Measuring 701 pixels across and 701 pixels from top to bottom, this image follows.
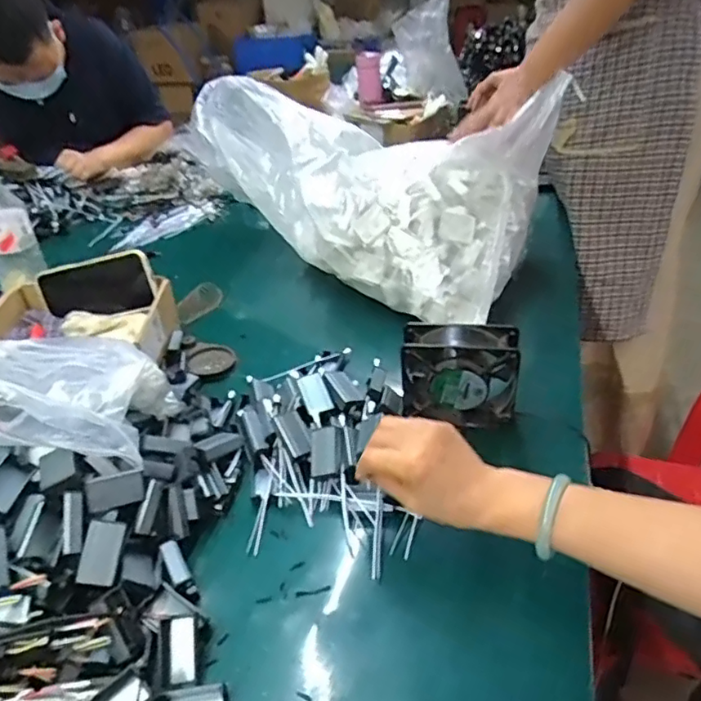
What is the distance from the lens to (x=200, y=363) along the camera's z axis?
767 mm

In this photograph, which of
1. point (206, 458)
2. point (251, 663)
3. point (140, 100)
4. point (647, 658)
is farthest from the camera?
point (140, 100)

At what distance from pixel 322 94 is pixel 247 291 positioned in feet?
2.608

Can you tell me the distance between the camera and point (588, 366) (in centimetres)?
115.6

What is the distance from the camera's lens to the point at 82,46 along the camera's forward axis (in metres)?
1.428

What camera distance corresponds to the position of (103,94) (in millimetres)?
1531

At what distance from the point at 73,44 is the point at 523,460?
4.722 feet

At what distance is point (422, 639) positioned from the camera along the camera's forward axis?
1.576ft

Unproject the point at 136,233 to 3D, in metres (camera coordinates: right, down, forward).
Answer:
(-0.426, -0.233, 1.176)

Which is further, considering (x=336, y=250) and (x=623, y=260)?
(x=623, y=260)

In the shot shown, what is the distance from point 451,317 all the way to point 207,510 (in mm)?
403

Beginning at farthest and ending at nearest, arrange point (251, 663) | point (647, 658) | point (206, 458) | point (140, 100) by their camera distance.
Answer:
1. point (140, 100)
2. point (647, 658)
3. point (206, 458)
4. point (251, 663)

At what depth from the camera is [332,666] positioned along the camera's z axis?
46.1cm

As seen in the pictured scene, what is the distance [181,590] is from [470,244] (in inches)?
22.20

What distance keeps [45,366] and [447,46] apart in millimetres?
1498

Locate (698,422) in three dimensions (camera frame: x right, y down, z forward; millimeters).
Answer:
(753, 156, 1279)

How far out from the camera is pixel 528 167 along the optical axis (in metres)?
0.907

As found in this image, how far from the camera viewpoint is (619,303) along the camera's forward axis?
1.080m

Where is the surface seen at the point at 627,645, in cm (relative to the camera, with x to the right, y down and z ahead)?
(34.6, 36.8, 74.0)

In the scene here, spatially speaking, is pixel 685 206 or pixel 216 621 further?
pixel 685 206

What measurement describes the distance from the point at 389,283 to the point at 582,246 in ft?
1.360

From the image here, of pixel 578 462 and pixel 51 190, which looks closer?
pixel 578 462

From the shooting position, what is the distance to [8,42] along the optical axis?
46.64 inches
